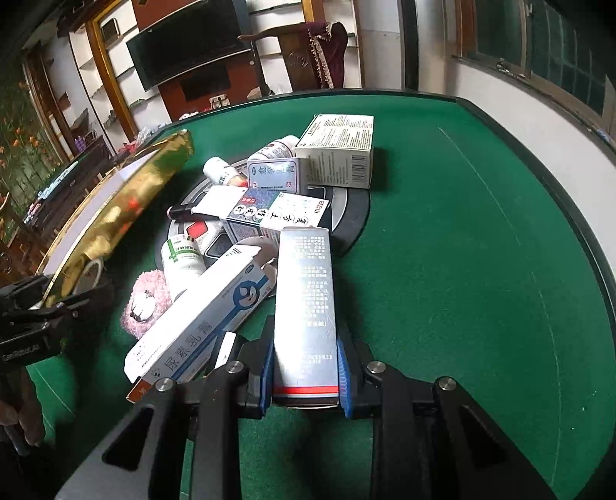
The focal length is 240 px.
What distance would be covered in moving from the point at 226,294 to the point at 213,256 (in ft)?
0.222

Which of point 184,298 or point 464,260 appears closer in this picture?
point 184,298

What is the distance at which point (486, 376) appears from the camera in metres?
0.105

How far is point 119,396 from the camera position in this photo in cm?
12.7

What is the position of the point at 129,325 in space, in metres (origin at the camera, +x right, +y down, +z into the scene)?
(-0.131, 0.047, 0.140)

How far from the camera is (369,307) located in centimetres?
15.1

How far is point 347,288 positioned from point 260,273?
60 millimetres

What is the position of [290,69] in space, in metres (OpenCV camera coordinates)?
(-0.059, -0.872, 0.812)

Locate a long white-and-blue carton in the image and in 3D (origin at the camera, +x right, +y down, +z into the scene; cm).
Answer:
[200,327], at (-6.2, 3.9, 13.0)

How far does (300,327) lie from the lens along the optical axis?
103 millimetres

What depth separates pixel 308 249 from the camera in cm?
12.9

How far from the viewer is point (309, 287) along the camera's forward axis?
0.115m

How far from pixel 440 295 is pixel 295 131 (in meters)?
0.311

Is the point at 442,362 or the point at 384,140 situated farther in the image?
the point at 384,140

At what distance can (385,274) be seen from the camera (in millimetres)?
164

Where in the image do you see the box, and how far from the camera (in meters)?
(127, 207), 0.192 meters

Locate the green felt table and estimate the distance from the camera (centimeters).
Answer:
(462, 269), 15.4 centimeters

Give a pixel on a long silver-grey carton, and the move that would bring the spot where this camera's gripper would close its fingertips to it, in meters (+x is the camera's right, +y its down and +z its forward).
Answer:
(304, 292), offset (-0.001, -0.022, -0.016)

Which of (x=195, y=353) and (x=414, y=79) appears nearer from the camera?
(x=195, y=353)

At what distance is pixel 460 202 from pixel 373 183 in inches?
3.65

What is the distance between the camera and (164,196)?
0.282 meters
